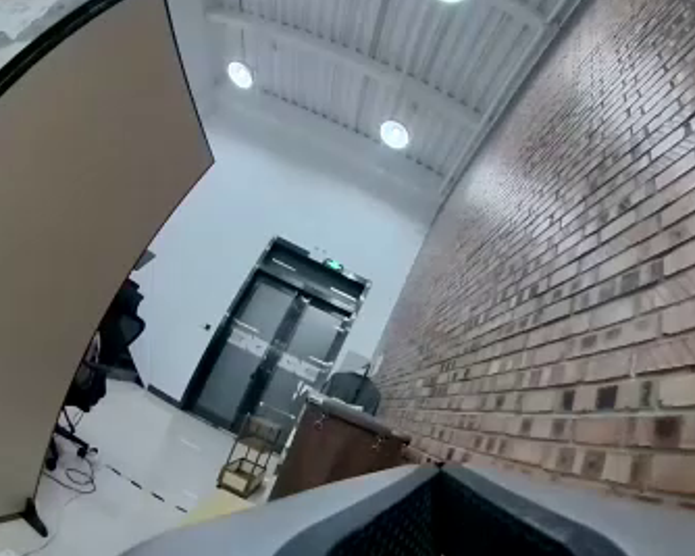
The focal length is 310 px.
Q1. At what distance from the camera does pixel x=184, y=280 appear, in m? Reply in plain English.
A1. 5.24 m, roughly.

Q2. How far away from the viewer does pixel x=204, y=194 sit, in m? Reply in plain English.
A2. It's 5.77 m away.

Q3. Which is farther away in this picture, pixel x=279, y=311 or pixel x=217, y=434? Reply in plain English.
A3. Pixel x=279, y=311 is the farther one.

Q4. Pixel x=356, y=309 is how far from the camera, in m? Reply in plain English.
A4. 5.44 m or so.

Q5. How far away from the viewer does pixel x=388, y=90 sit, in m? Reply in plain English.
A5. That's 5.24 m.

Q6. Camera-to-pixel x=286, y=459 range, in m? Reply in plain English.
A6. Pixel x=286, y=459 sits about 1.08 m away.

Q7. Say how far pixel x=217, y=434 is from pixel x=356, y=309. Use m. Reply in plain English.
A7. Around 2.93 m.

